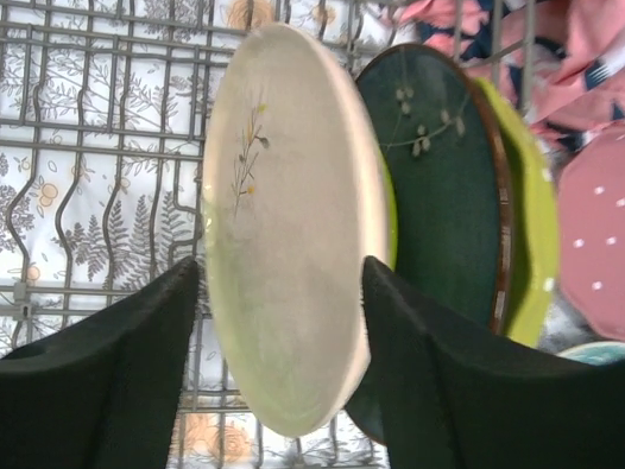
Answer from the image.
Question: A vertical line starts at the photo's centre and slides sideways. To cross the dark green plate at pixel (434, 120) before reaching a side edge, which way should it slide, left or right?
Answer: right

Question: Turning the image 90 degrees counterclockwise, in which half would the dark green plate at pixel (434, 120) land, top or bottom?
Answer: top

